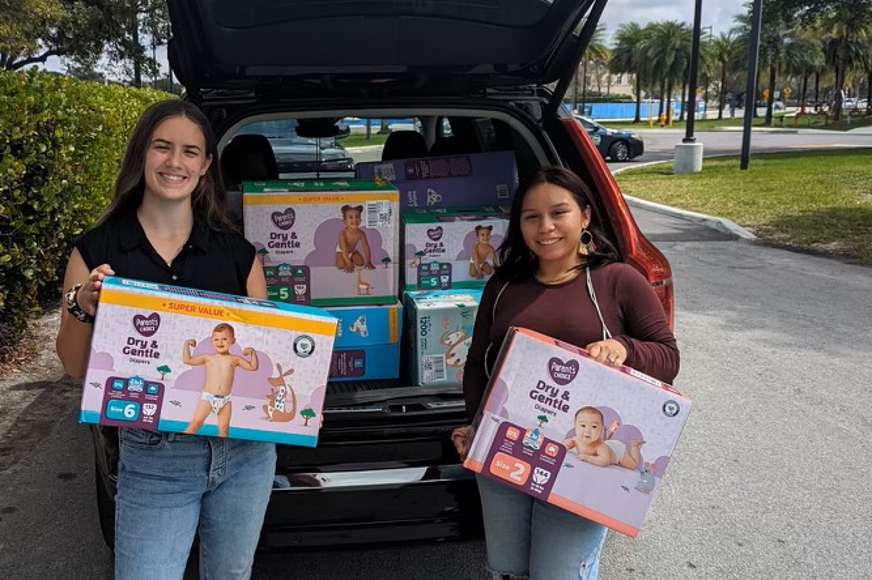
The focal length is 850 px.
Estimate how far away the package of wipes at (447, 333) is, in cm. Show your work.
Edges: (442, 290), (442, 388)
Real size ≈ 33.5 cm
Size in the image = 388 - 290 = 98 px
Depth = focal length * real size / size in the image = 850 * 33.5 / 98 = 290.6 cm
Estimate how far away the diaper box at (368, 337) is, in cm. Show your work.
Edges: (371, 303), (371, 382)
Real size ≈ 28.7 cm
Size in the image = 382 - 303 = 79 px
Depth = focal length * real size / size in the image = 850 * 28.7 / 79 = 308.8 cm
